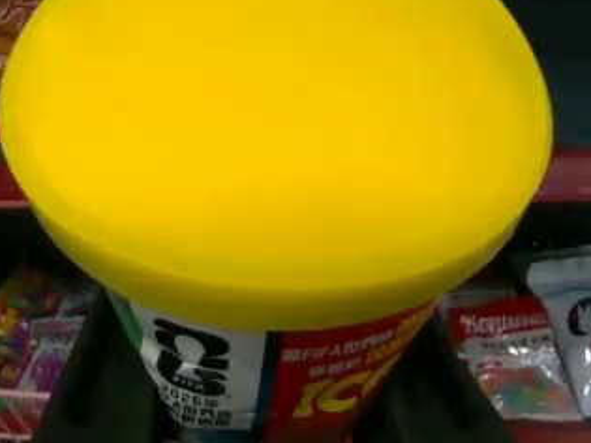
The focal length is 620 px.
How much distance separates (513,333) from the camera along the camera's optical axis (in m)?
0.855

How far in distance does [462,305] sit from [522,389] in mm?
142

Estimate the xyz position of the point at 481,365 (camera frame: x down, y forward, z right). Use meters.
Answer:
(0.190, 0.826, 0.239)

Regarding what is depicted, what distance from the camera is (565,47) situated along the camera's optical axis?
661 mm

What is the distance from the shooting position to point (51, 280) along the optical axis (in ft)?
3.074

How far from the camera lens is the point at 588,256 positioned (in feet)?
3.126

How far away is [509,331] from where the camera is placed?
2.813 ft

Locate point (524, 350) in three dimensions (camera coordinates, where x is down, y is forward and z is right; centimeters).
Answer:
(17.2, 84.2, 29.7)

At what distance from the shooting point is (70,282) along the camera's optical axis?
93.6 cm

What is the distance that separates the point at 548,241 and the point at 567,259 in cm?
9.8

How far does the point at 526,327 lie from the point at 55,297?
27.01 inches

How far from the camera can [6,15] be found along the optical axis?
21.39 inches

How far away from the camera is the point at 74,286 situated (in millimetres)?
931
